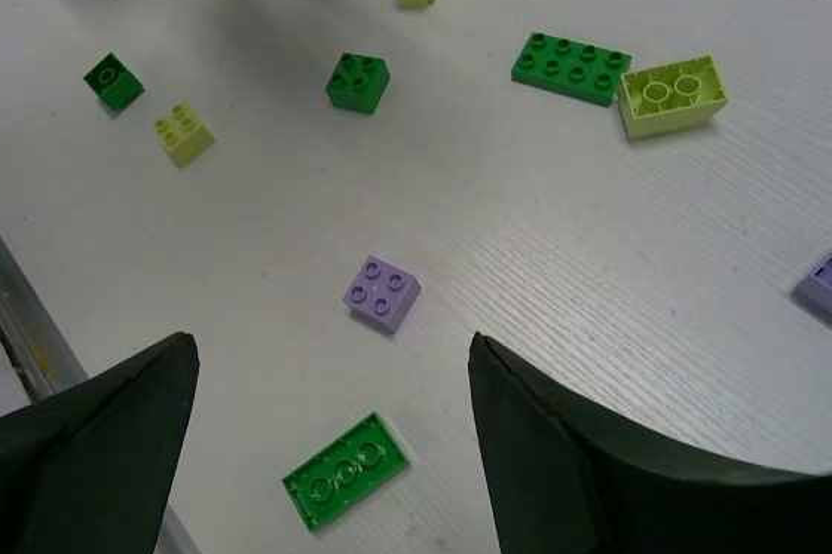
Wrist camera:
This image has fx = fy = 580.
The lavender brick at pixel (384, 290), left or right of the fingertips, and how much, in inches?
right by 0.8
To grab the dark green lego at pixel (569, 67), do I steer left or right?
right
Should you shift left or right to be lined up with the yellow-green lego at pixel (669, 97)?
right
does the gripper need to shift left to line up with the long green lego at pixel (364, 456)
Nope.
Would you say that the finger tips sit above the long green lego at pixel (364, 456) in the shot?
Yep.
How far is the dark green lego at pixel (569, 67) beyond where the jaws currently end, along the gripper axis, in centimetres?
24.6
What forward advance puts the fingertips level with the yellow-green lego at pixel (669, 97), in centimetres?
20.1
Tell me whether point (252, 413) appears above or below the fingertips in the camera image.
Below.
